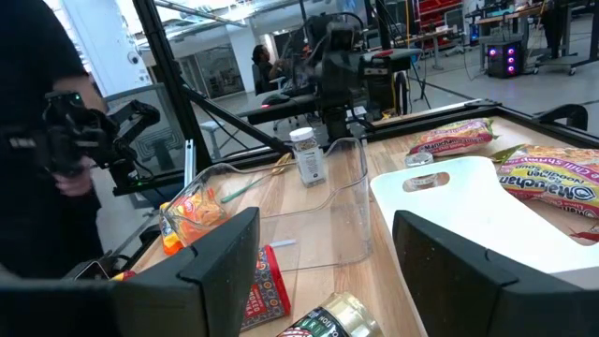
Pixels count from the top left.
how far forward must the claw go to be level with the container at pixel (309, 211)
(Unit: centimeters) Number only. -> 35.3
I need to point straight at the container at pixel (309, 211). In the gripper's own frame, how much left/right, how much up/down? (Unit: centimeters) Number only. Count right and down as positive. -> [0.4, 18.5]
